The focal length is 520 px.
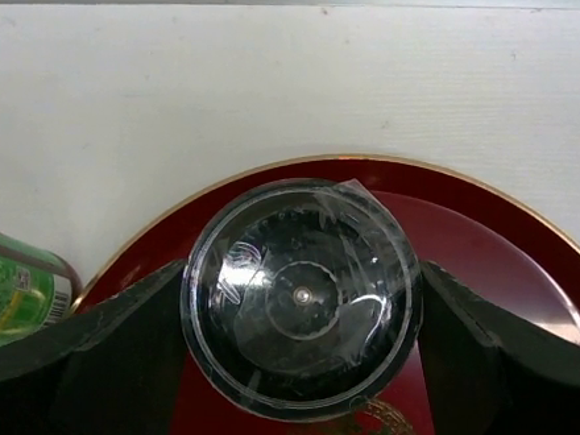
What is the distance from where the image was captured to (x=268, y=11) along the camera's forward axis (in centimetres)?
31.7

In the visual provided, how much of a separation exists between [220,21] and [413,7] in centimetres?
11.9

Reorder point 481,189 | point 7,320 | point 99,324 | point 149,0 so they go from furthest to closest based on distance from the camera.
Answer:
point 149,0
point 481,189
point 7,320
point 99,324

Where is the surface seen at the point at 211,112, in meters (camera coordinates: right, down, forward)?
(-0.045, -0.061, 0.300)

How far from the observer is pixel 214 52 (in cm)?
31.0

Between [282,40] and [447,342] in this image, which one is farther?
[282,40]

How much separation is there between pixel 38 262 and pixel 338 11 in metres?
0.220

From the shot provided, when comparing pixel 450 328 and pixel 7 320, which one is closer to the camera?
pixel 450 328

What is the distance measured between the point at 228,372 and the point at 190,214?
144 mm

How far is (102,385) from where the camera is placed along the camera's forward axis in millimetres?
88

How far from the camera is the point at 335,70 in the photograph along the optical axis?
0.304 metres

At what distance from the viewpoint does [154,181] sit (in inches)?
11.39

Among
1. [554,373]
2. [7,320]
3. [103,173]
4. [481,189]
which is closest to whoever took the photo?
[554,373]

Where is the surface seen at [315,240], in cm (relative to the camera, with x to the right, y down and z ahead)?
(0.7, 0.6, 13.5)

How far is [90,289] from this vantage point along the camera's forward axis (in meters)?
0.248

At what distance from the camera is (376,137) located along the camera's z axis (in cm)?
29.1

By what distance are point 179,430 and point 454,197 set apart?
180 millimetres

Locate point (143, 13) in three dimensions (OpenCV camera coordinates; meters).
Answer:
(-0.090, -0.125, 0.320)

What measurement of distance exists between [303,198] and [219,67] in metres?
0.194

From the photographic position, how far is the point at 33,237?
0.931ft

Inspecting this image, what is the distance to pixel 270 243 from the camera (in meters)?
0.136

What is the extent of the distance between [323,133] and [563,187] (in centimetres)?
13.8

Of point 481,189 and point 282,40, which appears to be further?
point 282,40
